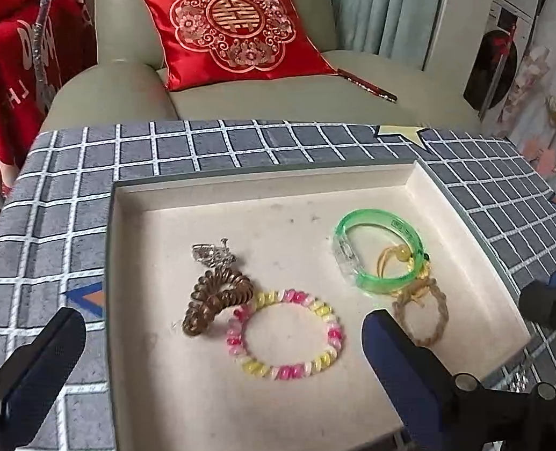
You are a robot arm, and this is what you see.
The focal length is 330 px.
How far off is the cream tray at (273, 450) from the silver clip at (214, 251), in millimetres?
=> 137 mm.
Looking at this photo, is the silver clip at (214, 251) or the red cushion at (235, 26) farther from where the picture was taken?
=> The red cushion.
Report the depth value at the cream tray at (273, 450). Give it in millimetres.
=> 154 mm.
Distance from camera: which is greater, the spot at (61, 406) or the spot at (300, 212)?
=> The spot at (300, 212).
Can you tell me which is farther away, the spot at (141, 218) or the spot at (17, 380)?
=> The spot at (141, 218).
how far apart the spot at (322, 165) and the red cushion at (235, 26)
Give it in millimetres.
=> 581 mm.
